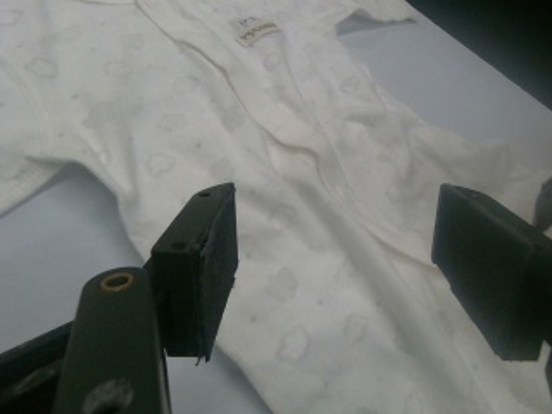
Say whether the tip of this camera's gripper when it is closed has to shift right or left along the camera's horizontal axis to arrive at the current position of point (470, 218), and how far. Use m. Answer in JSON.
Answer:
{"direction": "right", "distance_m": 0.030}

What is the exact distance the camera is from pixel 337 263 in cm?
19.5

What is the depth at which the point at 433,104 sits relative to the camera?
0.32 m

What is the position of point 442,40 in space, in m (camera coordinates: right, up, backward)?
(0.182, 0.182, -0.397)

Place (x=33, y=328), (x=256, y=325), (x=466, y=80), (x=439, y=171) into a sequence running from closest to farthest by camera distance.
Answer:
(x=33, y=328) < (x=256, y=325) < (x=439, y=171) < (x=466, y=80)

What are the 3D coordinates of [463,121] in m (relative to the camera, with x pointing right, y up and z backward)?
(0.166, 0.076, -0.322)

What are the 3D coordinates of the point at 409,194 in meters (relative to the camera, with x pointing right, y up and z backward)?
(0.088, 0.009, -0.241)

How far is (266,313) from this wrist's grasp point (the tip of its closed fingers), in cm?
8.2

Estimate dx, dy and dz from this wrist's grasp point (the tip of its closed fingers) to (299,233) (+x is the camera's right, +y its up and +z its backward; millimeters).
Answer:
(-4, -12, -89)

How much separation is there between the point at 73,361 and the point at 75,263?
0.12 m

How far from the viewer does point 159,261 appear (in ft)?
0.24

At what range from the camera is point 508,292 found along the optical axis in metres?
0.07

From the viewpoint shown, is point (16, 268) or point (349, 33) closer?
point (16, 268)

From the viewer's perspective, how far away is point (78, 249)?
164 mm

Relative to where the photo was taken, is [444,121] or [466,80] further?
[466,80]

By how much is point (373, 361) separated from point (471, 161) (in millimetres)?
169

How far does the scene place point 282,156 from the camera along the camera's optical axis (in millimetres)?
221

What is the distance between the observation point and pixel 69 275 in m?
0.16

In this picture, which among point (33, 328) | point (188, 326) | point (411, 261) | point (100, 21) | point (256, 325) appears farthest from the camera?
point (100, 21)

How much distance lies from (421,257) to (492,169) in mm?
111

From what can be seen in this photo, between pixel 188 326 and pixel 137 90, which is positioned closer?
pixel 188 326

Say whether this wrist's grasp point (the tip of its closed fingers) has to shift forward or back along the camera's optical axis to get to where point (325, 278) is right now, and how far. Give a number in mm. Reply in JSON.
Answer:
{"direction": "forward", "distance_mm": 82}

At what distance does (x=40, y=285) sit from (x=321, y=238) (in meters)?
0.13

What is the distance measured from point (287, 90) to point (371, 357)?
0.17 metres

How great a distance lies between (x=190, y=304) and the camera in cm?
7.4

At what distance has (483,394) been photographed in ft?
0.61

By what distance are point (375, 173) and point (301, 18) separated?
0.17 m
